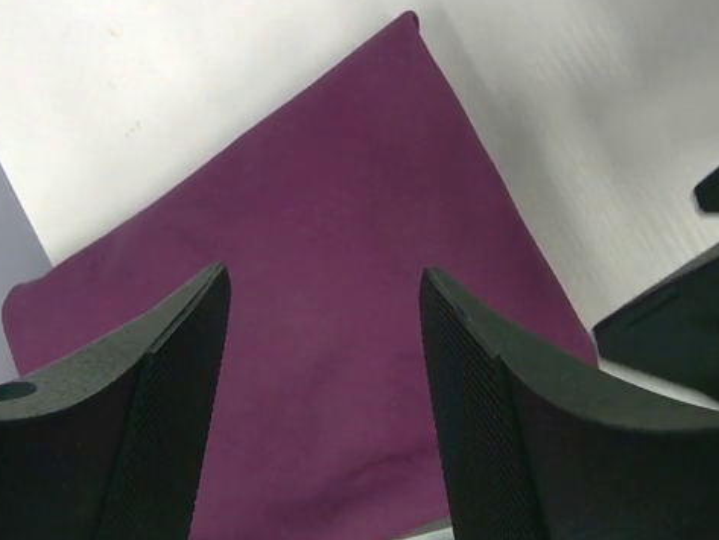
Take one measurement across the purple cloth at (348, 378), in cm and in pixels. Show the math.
Physical span ≈ 20.4 cm
Edges: (200, 169), (444, 514)
Apparent span = √((444 - 200)² + (514 - 169)²) = 423 px
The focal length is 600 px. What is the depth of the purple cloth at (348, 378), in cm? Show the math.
Depth = focal length · physical span / apparent span = 600 · 20.4 / 423 = 28.9 cm
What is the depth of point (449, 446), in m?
0.11
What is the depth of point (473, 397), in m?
0.09
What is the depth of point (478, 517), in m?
0.09
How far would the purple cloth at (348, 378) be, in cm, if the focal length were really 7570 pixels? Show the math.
Depth = focal length · physical span / apparent span = 7570 · 20.4 / 423 = 365.1 cm
